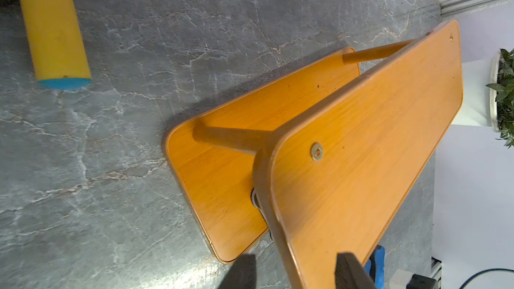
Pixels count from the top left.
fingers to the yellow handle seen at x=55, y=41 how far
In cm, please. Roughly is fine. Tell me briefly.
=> Something like 17 centimeters.
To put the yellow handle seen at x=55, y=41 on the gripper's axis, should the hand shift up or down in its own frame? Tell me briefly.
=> Move up.
